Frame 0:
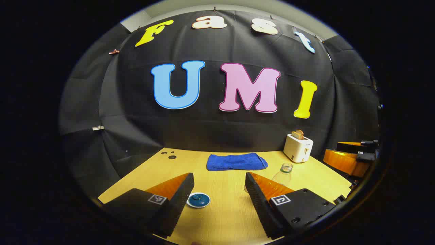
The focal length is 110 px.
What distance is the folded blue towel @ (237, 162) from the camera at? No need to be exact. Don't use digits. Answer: fifty-eight centimetres
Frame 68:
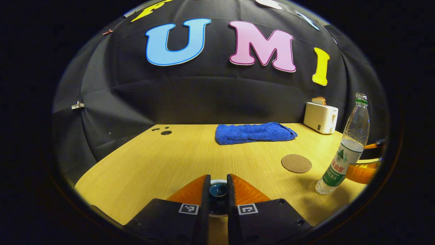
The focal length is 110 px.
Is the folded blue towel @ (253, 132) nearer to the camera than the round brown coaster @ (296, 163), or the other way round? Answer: the round brown coaster
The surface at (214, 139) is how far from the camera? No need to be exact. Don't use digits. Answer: forty-three centimetres
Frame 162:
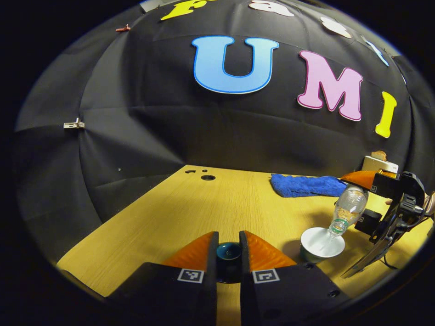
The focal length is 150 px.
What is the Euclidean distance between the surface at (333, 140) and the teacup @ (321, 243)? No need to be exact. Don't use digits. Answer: fifty-three centimetres
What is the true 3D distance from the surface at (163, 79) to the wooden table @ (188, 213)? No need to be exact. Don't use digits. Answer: fifty-seven centimetres
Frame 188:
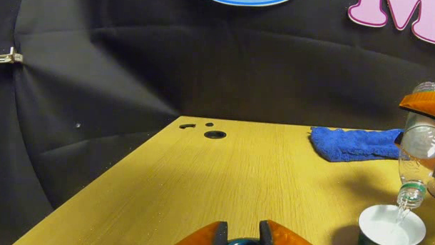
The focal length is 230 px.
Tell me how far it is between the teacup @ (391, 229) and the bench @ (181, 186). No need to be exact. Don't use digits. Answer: thirty centimetres
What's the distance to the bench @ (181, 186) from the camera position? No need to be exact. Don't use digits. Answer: thirty-three centimetres
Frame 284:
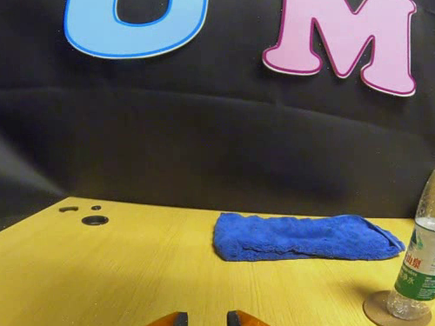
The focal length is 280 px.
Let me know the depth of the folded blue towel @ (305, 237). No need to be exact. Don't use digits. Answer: forty-four centimetres
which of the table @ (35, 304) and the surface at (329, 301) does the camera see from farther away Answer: the surface at (329, 301)
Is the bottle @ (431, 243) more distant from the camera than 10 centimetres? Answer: yes
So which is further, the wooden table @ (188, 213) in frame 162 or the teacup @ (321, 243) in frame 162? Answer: the wooden table
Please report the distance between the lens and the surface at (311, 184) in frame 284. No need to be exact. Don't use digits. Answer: fifty-eight centimetres
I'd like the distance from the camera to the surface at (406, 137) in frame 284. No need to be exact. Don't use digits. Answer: fifty-three centimetres
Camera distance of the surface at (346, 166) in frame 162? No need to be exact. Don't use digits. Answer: fifty-two centimetres
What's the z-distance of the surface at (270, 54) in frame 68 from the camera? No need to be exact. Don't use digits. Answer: thirty-nine centimetres
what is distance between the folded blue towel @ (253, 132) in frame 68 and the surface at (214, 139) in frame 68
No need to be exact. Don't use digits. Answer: sixteen centimetres
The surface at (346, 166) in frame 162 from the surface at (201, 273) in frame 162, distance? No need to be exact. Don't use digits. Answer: eighty centimetres
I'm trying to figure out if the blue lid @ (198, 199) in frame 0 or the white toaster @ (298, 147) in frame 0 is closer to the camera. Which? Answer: the blue lid
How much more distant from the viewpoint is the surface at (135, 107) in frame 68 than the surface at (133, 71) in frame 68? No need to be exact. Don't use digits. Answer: eleven centimetres
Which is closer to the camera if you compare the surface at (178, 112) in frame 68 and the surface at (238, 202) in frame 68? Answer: the surface at (238, 202) in frame 68
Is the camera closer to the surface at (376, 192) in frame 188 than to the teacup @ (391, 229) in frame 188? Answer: no
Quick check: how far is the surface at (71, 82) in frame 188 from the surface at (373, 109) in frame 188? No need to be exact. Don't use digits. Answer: eighty-seven centimetres
